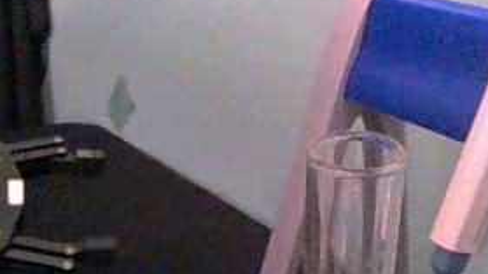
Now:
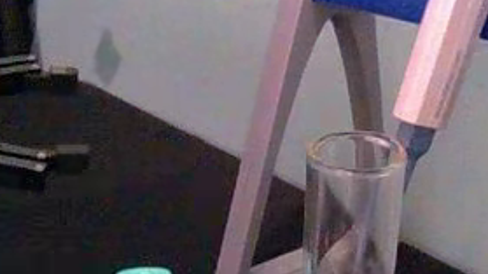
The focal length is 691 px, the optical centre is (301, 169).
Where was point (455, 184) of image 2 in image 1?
[477, 269]
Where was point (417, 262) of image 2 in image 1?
out of view
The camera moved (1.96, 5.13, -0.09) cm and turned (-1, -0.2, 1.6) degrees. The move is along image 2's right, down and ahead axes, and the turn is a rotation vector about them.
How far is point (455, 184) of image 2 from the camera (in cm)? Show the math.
Same point in image 1: (477, 269)
Lens distortion: small
Corrected for the turn = (477, 269) rotated by (1, 0.2, -1.6) degrees = (482, 252)
Parallax in y = 252 - 184 = 68 px
Pixels from centre = 252 - 169 = 83 px
Depth = (focal length * move down - pixels from centre * move ahead) / parallax = (691 * 5.13 - 83 * (-0.09)) / 68 = (3544.83 - (-7.47)) / 68 = 3552.3 / 68 = 52.2 cm
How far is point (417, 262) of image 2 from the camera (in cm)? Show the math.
Same point in image 1: out of view, so can't triangulate
Estimated depth ≈ 53.6 cm
